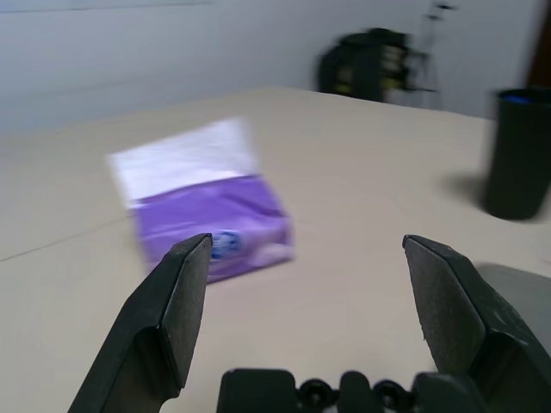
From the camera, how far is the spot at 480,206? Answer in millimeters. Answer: 360 mm
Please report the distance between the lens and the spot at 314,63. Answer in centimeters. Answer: 175.8 cm
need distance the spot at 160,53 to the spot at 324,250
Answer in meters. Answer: 1.280 m
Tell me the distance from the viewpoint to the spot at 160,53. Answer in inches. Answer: 51.1 in
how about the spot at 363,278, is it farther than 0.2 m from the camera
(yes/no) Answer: Yes
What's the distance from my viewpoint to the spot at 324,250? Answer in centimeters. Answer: 31.2 cm
